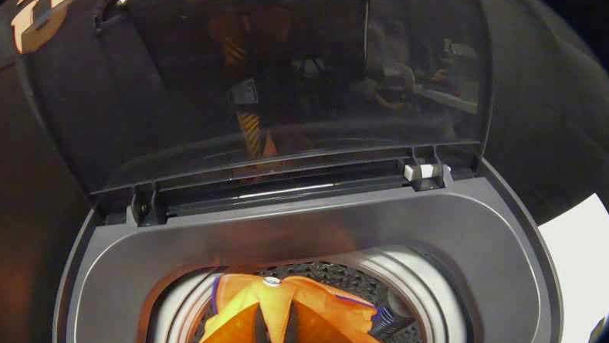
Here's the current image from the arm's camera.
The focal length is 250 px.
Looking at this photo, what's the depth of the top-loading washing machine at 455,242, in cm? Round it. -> 17 cm
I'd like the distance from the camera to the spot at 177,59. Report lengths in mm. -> 139 mm
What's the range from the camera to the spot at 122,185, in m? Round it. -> 0.19 m
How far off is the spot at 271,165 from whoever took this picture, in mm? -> 186 mm
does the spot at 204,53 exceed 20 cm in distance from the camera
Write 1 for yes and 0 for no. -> 0
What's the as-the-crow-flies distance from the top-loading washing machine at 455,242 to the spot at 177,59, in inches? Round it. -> 10 in
